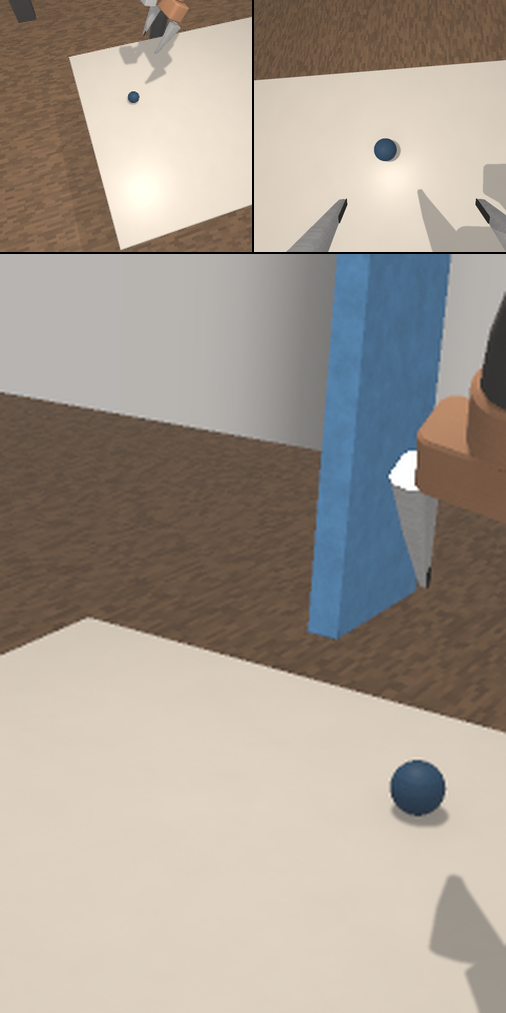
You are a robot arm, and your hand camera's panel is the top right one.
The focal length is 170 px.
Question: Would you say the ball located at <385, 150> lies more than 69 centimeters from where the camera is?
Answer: No

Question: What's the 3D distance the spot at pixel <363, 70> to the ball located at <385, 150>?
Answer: It's about 126.2 centimeters.

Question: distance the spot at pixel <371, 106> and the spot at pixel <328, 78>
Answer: Just about 13.8 centimeters.

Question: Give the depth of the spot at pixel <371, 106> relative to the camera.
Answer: The camera is 38.3 centimeters from the spot at pixel <371, 106>.

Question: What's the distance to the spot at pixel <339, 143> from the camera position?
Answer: Approximately 37.8 centimeters.

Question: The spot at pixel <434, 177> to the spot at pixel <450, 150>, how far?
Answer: I'd say 5.9 centimeters.

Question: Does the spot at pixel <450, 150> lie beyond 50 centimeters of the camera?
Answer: No

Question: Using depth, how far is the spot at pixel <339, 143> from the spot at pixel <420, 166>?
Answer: That's roughly 17.6 centimeters.

